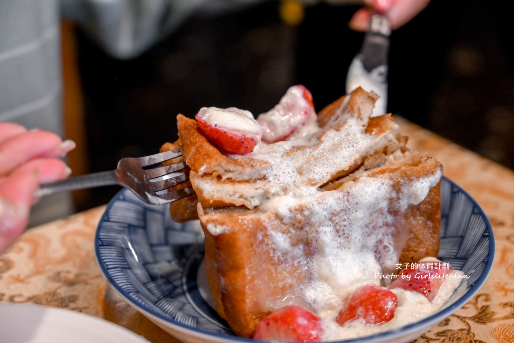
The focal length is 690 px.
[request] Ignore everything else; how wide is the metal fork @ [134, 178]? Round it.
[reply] ~0.02 metres
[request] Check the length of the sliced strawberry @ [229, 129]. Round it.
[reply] ~0.03 metres
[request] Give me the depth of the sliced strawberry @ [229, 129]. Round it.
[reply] ~0.33 metres
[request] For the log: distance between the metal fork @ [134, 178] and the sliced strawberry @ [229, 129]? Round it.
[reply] ~0.05 metres
